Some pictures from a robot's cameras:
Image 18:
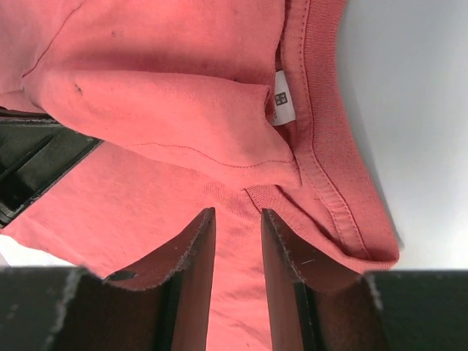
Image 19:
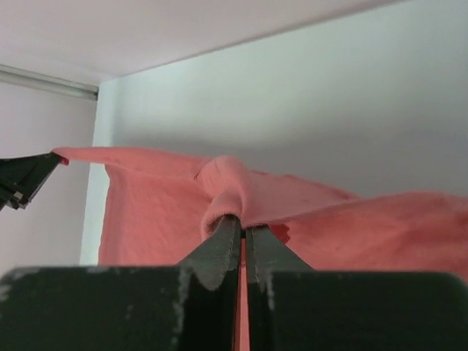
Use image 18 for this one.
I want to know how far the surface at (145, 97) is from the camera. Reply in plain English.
The depth of the surface at (145, 97) is 17.1 centimeters.
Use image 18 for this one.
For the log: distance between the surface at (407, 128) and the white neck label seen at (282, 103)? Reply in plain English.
The vector from the surface at (407, 128) to the white neck label seen at (282, 103) has a length of 5.6 centimeters.
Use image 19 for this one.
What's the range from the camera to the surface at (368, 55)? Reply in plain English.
Seen from the camera, the surface at (368, 55) lies at a depth of 28.5 centimeters.
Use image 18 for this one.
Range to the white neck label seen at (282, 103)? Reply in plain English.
The z-distance from the camera to the white neck label seen at (282, 103) is 15.1 centimeters.
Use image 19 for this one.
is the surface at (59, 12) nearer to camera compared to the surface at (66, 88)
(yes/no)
Yes
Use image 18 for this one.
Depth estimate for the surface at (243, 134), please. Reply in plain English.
Looking through the camera, the surface at (243, 134) is about 15.8 centimeters away.
